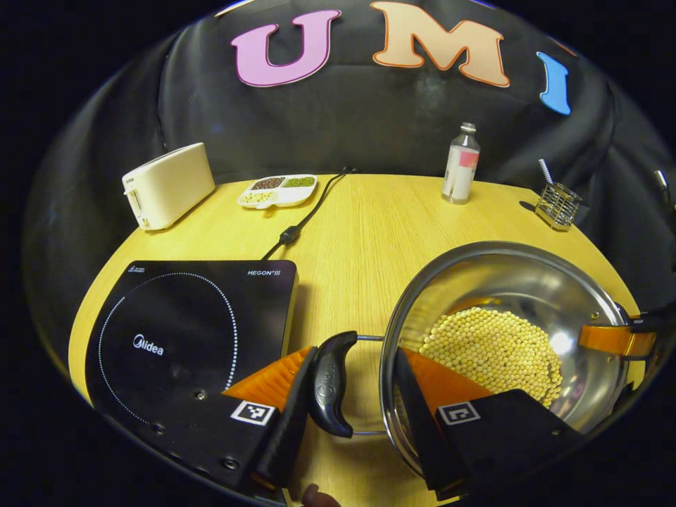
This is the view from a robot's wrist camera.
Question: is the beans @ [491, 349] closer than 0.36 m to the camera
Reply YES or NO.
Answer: YES

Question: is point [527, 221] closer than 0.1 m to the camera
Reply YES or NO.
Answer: NO

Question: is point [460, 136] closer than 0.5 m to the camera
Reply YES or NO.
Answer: YES

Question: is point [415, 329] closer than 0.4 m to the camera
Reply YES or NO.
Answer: YES

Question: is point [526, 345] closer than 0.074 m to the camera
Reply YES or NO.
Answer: NO

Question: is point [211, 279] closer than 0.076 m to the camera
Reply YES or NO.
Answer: NO

